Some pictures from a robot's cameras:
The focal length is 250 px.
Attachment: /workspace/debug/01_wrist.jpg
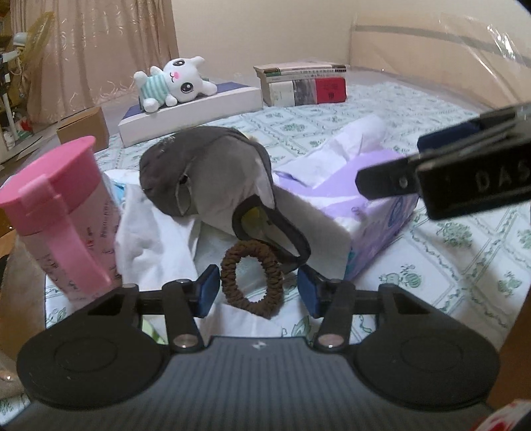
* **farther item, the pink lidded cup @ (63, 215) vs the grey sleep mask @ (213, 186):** grey sleep mask
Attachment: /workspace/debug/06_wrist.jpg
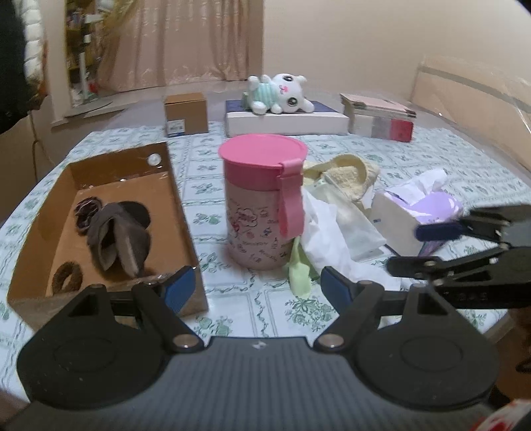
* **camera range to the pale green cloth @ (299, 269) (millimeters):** 265
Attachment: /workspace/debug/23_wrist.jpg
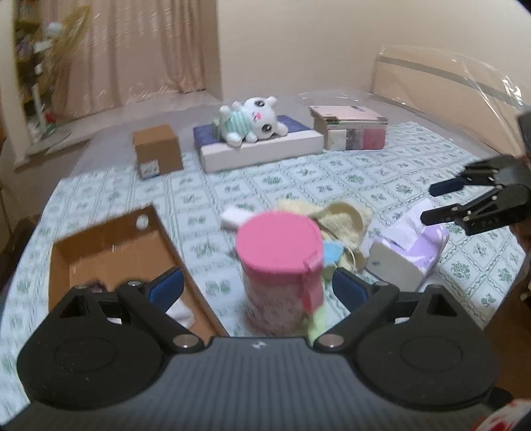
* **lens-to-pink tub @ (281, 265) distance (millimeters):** 221
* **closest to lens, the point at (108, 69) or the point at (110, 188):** point at (110, 188)
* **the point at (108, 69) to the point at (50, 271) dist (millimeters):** 2010
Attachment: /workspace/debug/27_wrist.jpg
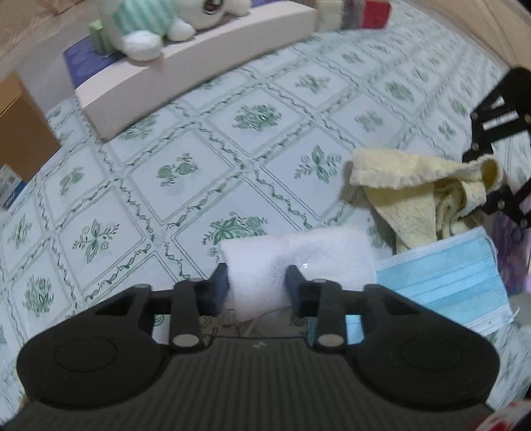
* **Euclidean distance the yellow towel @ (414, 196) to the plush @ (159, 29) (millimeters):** 297
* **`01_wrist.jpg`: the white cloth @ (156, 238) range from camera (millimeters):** 183
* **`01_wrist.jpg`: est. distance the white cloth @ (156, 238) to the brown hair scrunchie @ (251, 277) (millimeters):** 80
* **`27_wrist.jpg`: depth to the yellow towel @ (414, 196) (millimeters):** 173
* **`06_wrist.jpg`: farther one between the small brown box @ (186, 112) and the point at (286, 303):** small brown box @ (186, 112)
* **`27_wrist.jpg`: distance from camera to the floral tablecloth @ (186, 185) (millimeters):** 212
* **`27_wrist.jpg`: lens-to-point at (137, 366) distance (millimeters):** 45
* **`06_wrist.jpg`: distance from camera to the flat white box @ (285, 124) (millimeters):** 651
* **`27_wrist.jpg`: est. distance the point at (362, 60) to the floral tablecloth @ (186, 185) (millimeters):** 321
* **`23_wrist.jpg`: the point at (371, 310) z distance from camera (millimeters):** 70
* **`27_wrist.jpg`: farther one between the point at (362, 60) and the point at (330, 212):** point at (362, 60)
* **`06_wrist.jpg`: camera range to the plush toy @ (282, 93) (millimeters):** 622
